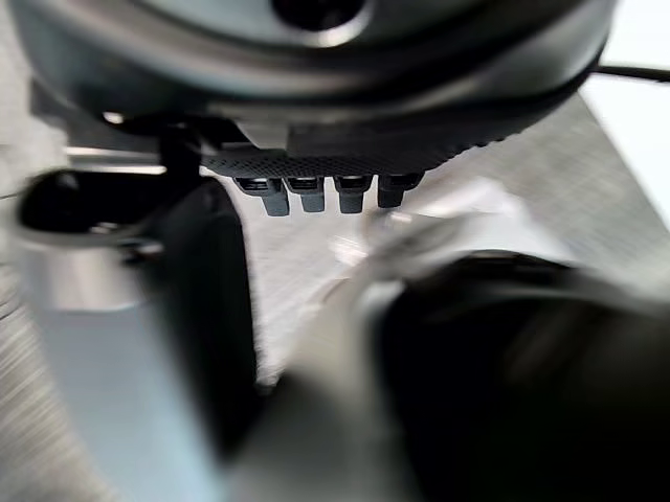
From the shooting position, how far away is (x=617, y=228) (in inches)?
24.35

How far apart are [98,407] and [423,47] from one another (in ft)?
0.243

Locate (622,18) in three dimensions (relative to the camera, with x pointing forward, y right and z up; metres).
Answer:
(0.396, 0.366, 0.310)

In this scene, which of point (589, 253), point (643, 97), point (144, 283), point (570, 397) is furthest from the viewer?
point (589, 253)

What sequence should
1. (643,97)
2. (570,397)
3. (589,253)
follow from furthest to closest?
(589,253), (643,97), (570,397)

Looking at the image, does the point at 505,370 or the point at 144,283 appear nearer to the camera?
the point at 144,283

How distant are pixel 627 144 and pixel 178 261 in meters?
0.739

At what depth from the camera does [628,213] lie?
0.612 metres

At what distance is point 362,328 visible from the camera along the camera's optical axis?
0.094m

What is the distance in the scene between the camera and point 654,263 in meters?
0.624

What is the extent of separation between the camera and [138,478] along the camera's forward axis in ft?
0.182

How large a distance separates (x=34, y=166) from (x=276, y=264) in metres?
0.619

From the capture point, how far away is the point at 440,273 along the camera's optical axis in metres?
0.121

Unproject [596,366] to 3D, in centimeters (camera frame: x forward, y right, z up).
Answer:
(8.1, 6.6, -2.9)

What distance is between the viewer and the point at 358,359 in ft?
0.275

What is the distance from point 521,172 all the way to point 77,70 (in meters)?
0.707

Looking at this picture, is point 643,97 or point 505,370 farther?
point 643,97

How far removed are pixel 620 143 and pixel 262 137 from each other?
0.726 m

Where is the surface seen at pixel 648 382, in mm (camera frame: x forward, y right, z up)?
(75, 75, -31)

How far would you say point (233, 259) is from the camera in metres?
0.060

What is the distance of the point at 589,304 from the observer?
7.0 centimetres

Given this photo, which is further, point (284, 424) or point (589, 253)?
point (589, 253)
